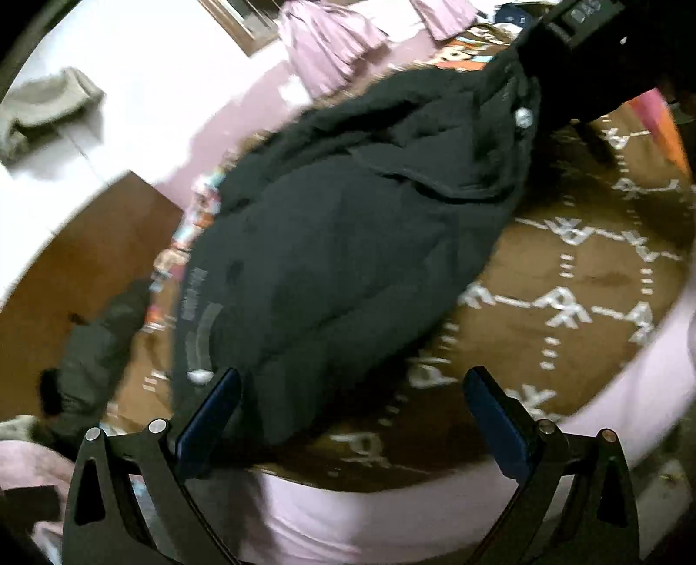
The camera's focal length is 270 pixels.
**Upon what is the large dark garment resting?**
The dark garment is resting on a brown cover with a pale pattern.

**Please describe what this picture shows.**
The picture shows a tilted indoor view past two black gripper jaws, with dark fabric lying on a patterned brown cover and pink curtains in the background.

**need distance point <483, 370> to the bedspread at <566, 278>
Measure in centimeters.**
I get 10 cm.

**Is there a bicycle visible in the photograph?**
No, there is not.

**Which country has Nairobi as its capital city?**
Nairobi is the capital city of Kenya.

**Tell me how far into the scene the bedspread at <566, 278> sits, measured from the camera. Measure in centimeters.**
13 cm.

